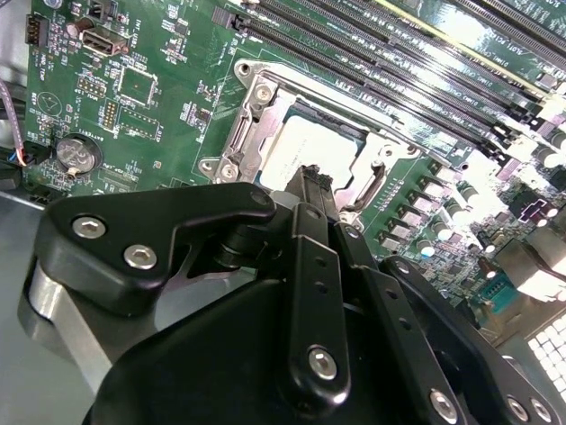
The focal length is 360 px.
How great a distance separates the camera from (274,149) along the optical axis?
18.1 centimetres

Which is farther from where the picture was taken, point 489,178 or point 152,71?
point 489,178

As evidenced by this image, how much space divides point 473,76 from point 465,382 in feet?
0.443

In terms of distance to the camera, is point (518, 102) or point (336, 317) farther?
point (518, 102)

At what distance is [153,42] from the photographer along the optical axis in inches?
6.37

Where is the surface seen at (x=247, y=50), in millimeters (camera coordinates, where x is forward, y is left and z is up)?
(162, 16, 74)

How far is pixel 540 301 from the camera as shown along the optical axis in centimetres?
21.1

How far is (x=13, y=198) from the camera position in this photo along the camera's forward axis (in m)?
0.204

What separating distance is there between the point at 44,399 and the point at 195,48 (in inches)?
6.30

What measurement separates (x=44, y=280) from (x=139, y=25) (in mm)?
131

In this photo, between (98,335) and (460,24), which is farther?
(460,24)

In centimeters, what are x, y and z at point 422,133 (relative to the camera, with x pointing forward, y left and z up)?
(18.0, -7.1, 4.0)

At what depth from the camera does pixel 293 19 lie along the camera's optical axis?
0.152 meters

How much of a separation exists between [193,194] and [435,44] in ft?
0.421

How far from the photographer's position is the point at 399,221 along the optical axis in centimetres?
20.8

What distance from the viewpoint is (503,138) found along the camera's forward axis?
17.0 centimetres

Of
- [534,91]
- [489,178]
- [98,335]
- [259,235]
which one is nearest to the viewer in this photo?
[98,335]

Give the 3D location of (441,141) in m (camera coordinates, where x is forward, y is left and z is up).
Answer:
(0.183, -0.082, 0.036)

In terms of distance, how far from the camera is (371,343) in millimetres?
85

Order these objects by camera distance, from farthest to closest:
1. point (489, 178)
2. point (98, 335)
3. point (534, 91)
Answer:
point (489, 178)
point (534, 91)
point (98, 335)

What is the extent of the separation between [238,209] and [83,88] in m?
0.126

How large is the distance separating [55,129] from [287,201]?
0.139m

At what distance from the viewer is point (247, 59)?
0.163 metres
